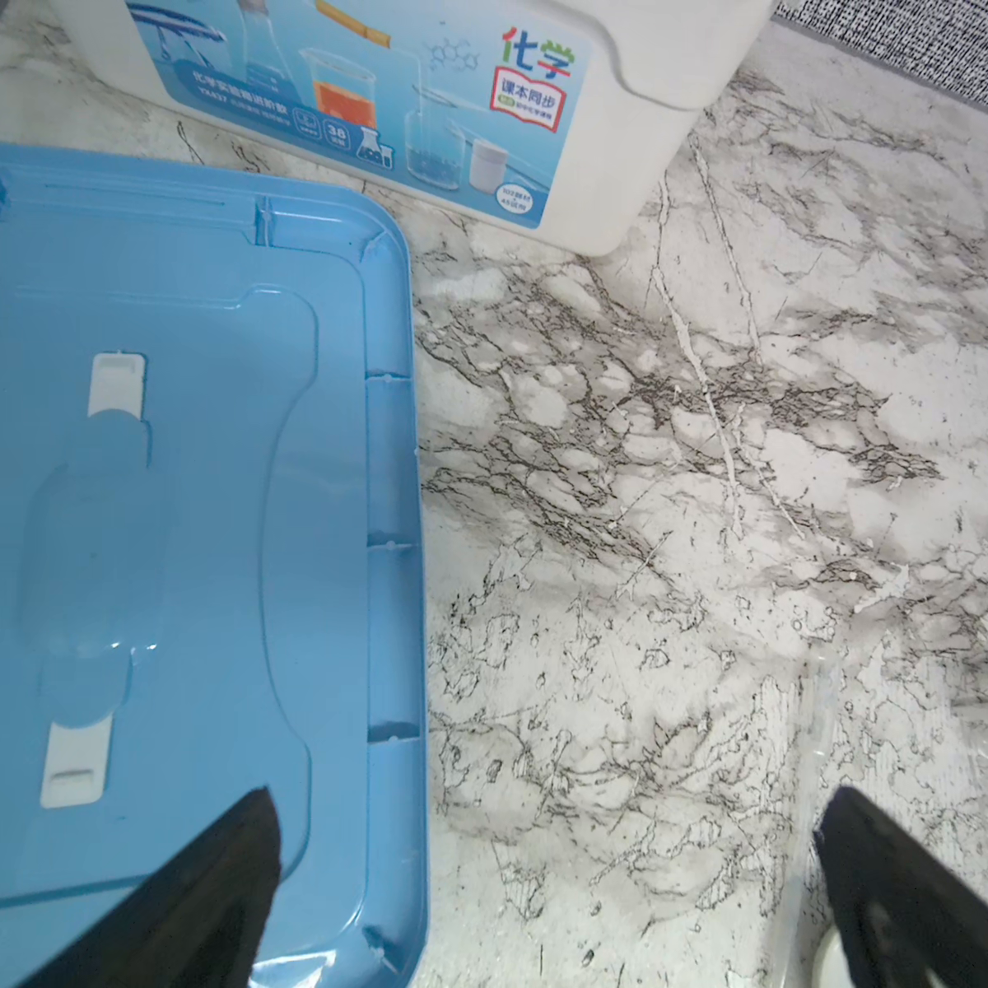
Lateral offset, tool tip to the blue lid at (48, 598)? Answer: left by 18.7 cm
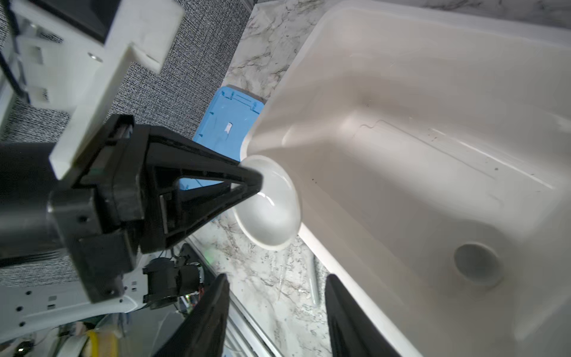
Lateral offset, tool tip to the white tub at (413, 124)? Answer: right by 22.7 cm
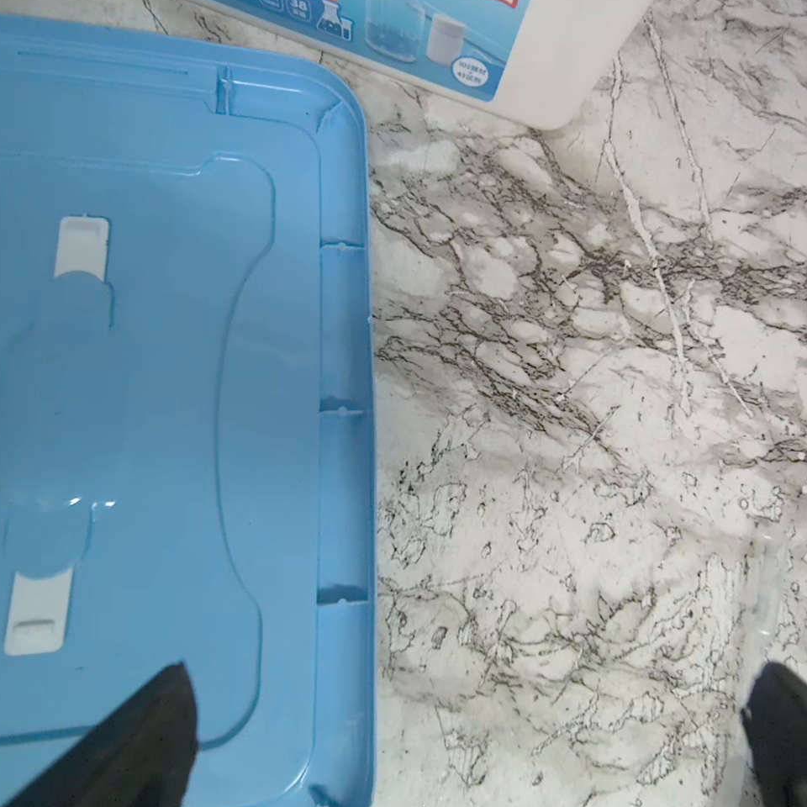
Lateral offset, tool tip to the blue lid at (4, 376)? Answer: left by 18.4 cm
